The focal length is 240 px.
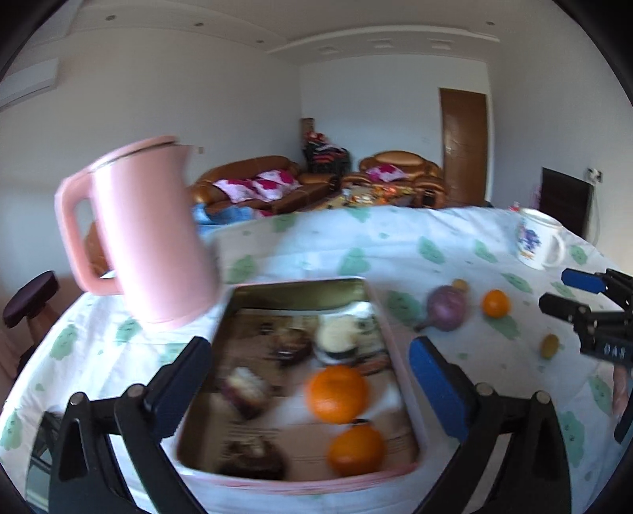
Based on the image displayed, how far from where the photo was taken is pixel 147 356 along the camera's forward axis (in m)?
0.210

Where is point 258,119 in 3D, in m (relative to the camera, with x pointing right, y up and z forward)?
(-0.860, 2.111, 3.186)

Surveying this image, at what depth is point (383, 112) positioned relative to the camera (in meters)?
3.591

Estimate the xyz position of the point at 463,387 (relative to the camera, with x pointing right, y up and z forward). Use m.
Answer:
(0.051, -0.044, 0.063)

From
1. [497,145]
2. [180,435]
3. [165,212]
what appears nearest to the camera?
[180,435]

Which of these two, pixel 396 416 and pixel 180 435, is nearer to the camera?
pixel 180 435

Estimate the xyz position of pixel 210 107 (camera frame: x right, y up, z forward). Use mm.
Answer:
(-1293, 1886, 2379)

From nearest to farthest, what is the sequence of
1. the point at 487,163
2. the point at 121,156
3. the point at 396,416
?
the point at 396,416
the point at 121,156
the point at 487,163

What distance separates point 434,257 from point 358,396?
12.12 inches

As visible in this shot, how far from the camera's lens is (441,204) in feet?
9.679

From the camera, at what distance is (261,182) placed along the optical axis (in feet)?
8.635

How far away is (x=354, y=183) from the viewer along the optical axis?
11.163 feet

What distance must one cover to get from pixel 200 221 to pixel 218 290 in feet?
3.350

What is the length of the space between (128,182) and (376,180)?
3421 mm

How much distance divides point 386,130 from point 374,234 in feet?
13.526

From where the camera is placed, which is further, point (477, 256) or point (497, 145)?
point (497, 145)

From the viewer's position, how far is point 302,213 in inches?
16.81

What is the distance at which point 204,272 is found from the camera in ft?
0.971

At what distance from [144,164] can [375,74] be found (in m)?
4.617

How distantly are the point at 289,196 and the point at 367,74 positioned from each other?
2.958 meters

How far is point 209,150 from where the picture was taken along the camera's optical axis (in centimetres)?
253.6

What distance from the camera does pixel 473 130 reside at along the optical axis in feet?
10.107
